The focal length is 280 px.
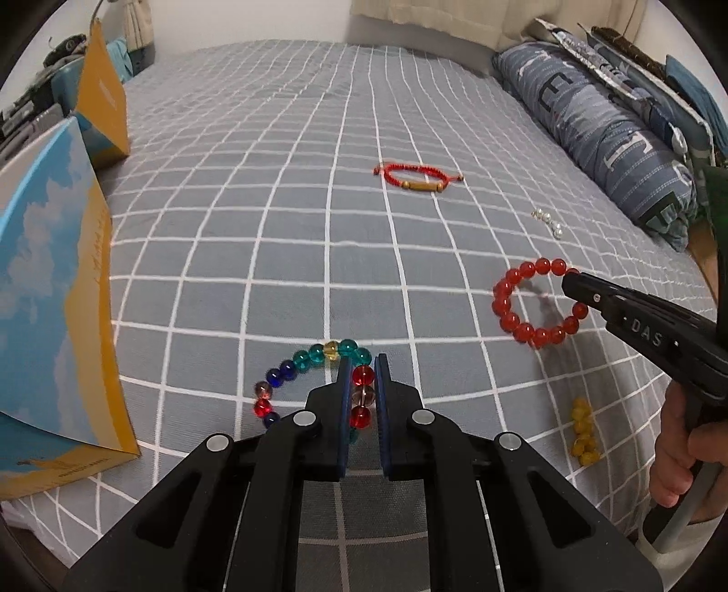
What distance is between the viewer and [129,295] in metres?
0.15

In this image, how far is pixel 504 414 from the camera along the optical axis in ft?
0.47

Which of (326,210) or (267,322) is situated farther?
(326,210)

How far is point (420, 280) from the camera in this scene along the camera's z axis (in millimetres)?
189

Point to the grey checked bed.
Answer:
(282, 254)

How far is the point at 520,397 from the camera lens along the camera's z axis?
0.15m

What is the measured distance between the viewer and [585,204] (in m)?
0.35

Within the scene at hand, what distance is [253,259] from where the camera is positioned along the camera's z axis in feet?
0.59

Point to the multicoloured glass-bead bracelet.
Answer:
[314, 380]

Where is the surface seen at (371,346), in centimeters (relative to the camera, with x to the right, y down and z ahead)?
(0.6, 2.7, 15.9)

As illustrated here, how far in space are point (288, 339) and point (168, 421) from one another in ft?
0.29

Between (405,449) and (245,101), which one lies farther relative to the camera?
(245,101)

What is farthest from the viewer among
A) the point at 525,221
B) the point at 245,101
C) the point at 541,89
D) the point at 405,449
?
the point at 541,89

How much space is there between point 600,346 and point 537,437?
5.12 inches

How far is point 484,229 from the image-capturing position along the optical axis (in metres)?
0.24

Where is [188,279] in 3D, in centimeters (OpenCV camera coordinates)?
(-11.8, -1.3, 16.3)

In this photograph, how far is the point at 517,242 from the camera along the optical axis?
235mm

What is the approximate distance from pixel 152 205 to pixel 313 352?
0.691 feet

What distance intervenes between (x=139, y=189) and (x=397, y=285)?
0.28m

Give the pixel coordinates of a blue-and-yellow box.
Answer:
(50, 301)
